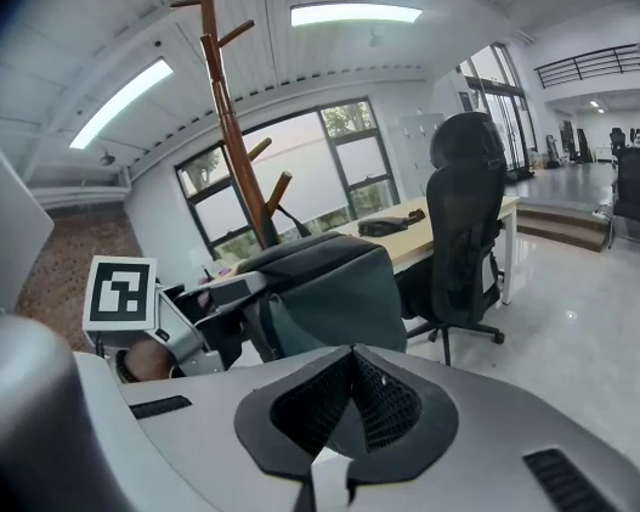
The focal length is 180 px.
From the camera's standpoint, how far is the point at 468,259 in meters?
0.518

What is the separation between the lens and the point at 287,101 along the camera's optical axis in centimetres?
223.3

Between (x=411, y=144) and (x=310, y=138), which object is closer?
(x=411, y=144)

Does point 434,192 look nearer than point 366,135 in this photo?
Yes

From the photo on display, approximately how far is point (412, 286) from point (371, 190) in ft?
8.635

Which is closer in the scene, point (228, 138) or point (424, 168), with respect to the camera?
point (228, 138)

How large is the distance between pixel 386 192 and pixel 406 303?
2734 millimetres

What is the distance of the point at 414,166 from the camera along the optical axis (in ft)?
6.974

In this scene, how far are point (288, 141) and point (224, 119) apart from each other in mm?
2844

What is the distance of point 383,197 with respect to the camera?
2.995 meters

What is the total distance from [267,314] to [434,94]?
4063mm

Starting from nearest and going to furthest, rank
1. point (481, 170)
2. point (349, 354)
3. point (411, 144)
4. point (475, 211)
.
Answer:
point (349, 354) → point (481, 170) → point (475, 211) → point (411, 144)

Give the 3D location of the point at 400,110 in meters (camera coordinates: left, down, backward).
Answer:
(-1.212, -2.402, -2.324)

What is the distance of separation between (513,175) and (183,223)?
6.165m

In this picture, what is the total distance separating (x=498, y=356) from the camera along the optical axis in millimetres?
579

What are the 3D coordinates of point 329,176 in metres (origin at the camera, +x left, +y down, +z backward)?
(-0.133, -1.275, -2.824)

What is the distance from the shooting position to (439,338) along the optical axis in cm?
87.6

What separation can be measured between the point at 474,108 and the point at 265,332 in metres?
4.539

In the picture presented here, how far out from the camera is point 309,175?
2792 mm

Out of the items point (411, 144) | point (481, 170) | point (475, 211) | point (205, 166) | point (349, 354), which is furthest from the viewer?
point (205, 166)

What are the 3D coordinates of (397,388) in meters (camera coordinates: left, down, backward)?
(-0.031, 0.058, -0.064)

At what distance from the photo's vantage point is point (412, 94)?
2222mm

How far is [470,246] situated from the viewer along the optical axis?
538mm
